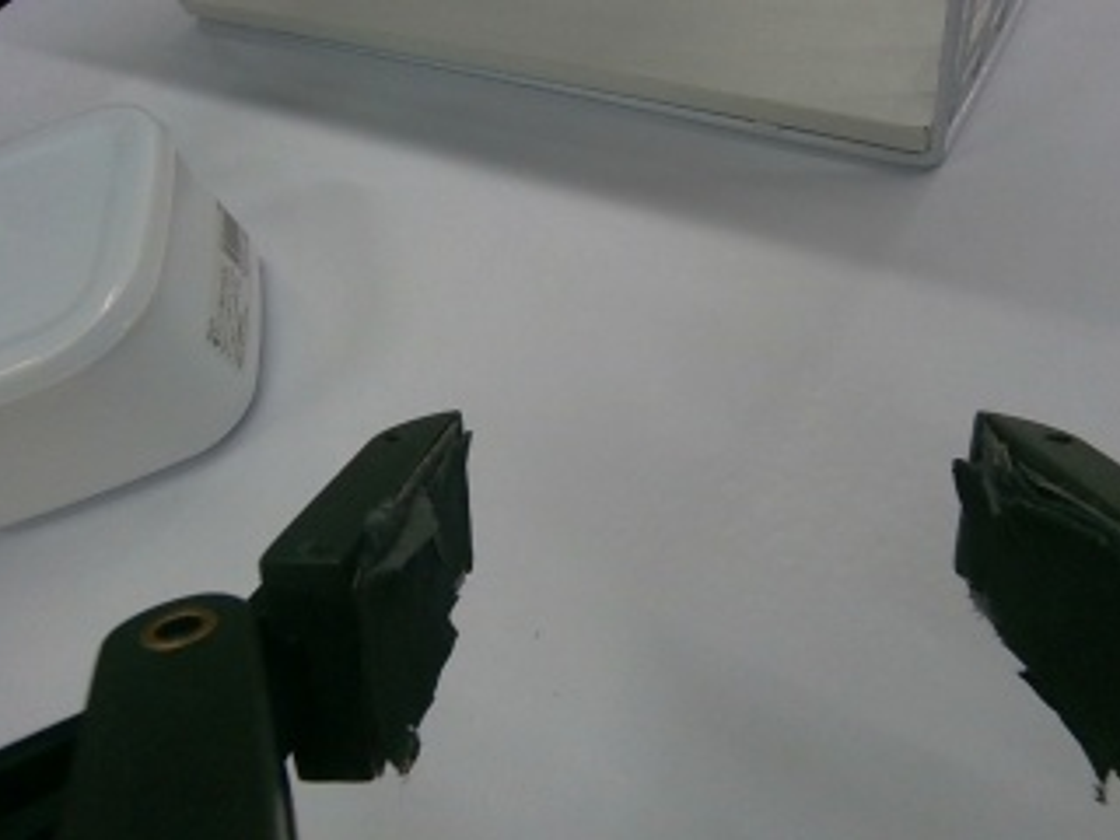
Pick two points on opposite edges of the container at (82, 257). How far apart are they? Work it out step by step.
Actual span ≈ 12.1 cm
Edge pixels: (85, 117), (85, 495)
Span in the image = 495 - 117 = 378 px
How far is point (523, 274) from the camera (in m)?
0.262
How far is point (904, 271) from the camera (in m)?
0.229
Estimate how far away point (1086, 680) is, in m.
0.074
